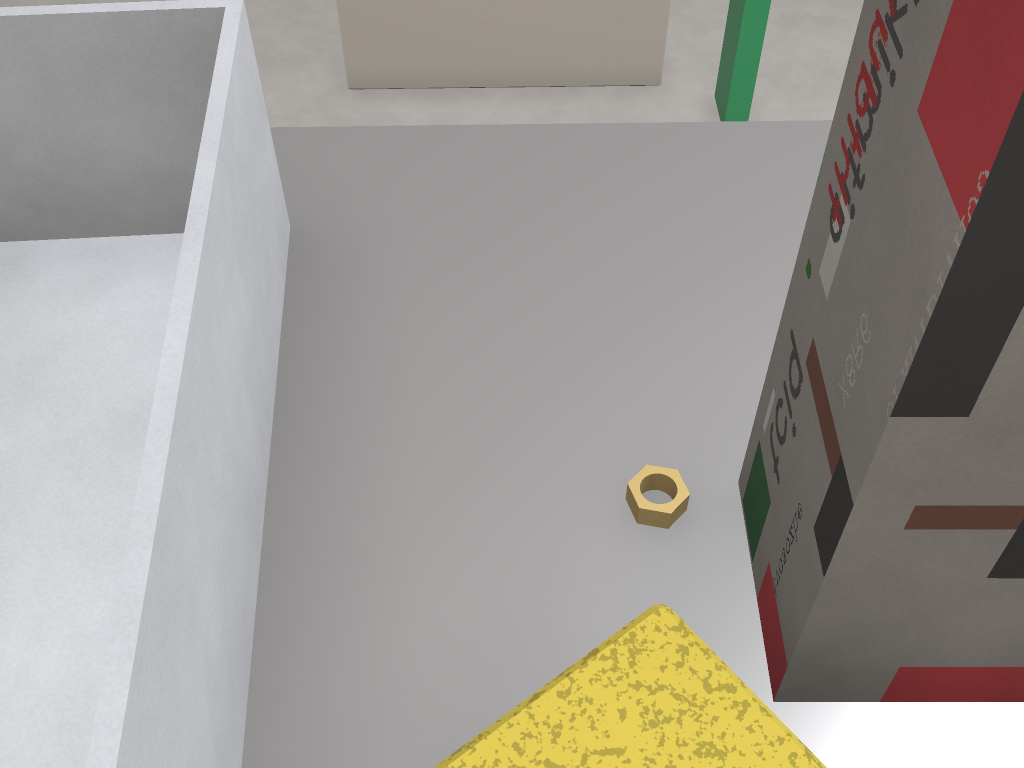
Looking at this photo, is the point at <71, 342> farther from the camera than the point at <870, 281>? Answer yes or no. Answer: Yes
What distance separates the nut near <660, 483> from the camera? Use m. Reply in plain English. Answer: The nut near <660, 483> appears at a camera distance of 0.266 metres.
The nut near <660, 483> from the point at <949, 81>, distance? Use m. Reply in plain English. Answer: As the crow flies, the nut near <660, 483> to the point at <949, 81> is 0.144 metres.
If I'm looking through this camera, how far away is the point at <624, 758>? Use m. Reply in plain English. Answer: The depth of the point at <624, 758> is 0.195 metres.
The point at <204, 561> is how far from the camera? Use m. Reply in plain English. Answer: The estimated depth of the point at <204, 561> from the camera is 0.203 metres.
What's the camera's distance to the point at <253, 585>? Use m. Reply in plain English. Answer: The estimated depth of the point at <253, 585> from the camera is 0.247 metres.
From this vantage point, how far off is the point at <962, 322>? Use m. Reply in plain English. Answer: From the lens, the point at <962, 322> is about 0.145 metres away.
Between the point at <624, 758> and the point at <870, 281>, how far is it? Use m. Reply in plain English. Answer: Measured point to point, the point at <870, 281> and the point at <624, 758> are 0.093 metres apart.
